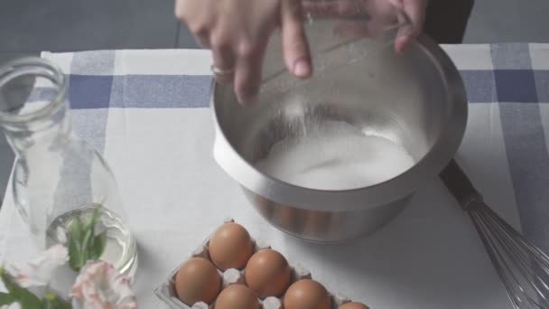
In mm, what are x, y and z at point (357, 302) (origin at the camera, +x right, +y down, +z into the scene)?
(78, 139, 572)

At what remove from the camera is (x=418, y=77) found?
65 centimetres

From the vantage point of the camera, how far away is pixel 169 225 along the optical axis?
25.7 inches

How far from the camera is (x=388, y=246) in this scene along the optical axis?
0.64 meters

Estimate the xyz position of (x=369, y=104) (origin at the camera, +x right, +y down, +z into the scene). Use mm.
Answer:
(113, -59, 717)

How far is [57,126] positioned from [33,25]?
1.07m

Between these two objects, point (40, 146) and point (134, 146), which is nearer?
point (40, 146)

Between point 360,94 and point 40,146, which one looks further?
point 360,94

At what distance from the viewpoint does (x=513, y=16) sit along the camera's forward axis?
57.6 inches

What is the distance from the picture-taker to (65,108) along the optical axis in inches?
19.2

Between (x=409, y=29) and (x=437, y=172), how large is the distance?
16cm

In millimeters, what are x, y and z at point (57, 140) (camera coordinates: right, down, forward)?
(-184, -12, 515)

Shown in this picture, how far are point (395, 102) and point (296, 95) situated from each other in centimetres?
11

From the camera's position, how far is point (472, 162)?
703mm

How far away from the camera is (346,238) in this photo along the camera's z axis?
59cm

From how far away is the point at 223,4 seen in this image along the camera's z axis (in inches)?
21.6

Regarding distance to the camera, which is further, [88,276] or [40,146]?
[40,146]

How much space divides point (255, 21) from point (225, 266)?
230 mm

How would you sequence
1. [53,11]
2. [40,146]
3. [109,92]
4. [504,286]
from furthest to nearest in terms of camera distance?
[53,11]
[109,92]
[504,286]
[40,146]

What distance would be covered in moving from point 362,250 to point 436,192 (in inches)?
4.5

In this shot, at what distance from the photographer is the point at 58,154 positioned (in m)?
0.53

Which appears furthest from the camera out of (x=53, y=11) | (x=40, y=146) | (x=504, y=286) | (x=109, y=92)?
(x=53, y=11)

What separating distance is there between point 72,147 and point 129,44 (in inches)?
36.0
